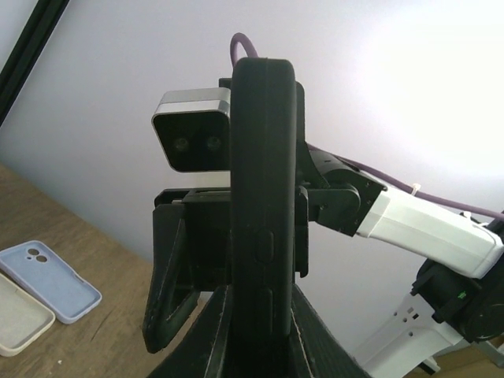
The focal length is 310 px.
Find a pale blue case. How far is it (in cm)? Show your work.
Location: (50, 279)
Edge pixels: (12, 247), (86, 312)
Size in the image = sqrt((86 - 12)^2 + (312 - 247)^2) = 98 px
Physical size: about 15.3 cm
Distance from the camera = focal length * physical size / size in the image = 310 * 15.3 / 98 = 48.4 cm
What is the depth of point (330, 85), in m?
0.620
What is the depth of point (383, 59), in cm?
60.5
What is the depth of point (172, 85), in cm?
64.1
